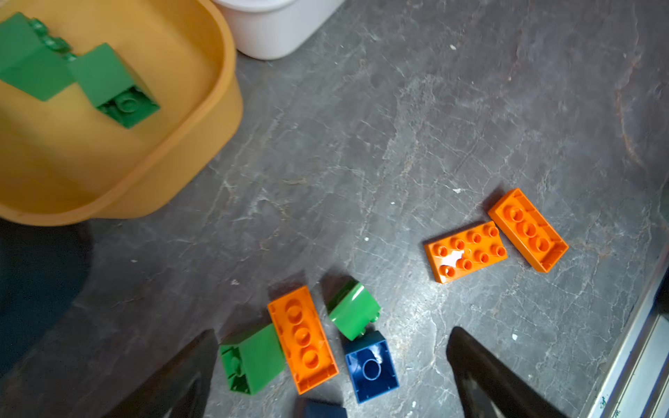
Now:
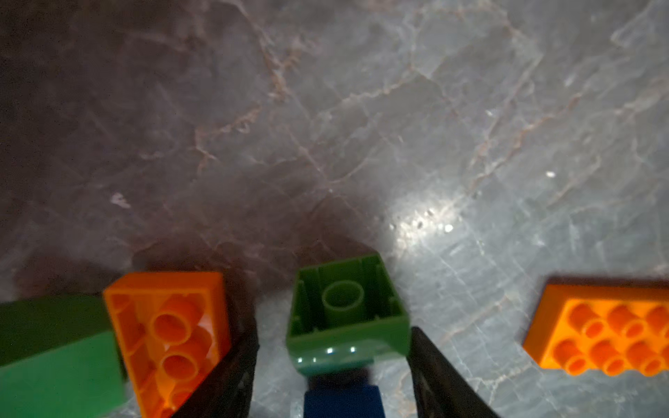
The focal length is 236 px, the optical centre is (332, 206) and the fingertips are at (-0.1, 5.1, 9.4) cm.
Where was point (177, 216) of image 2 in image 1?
[258, 280]
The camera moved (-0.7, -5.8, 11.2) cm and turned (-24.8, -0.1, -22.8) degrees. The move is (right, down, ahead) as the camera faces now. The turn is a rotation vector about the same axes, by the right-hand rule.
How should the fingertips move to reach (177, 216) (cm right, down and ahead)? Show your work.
In image 1: (258, 280)
Lens distortion: small
Without the rotation = (258, 280) rotated by (24.8, 0.1, 22.8) degrees = (257, 144)
Shift in x = 257 - 177 = 80 px
Pixels from centre = 257 - 332 = -75 px
Depth = (focal length * move right - pixels from centre * move ahead) / shift = (236 * (-0.7) - (-75) * 11.2) / 80 = (-165.2 - (-840)) / 80 = 674.8 / 80 = 8.4 cm
Right of the camera = (x - centre x) * depth / focal length = (177 - 332) * 8.4 / 236 = -5.5 cm
Down from the camera = (y - centre y) * depth / focal length = (216 - 206) * 8.4 / 236 = 0.4 cm
Offset = (right, down, depth) - fingertips = (-5.5, 0.4, 8.4) - (-0.1, 5.1, 9.4) = (-5.4, -4.7, -1.0) cm
Would the fingertips close on that exact spot? no
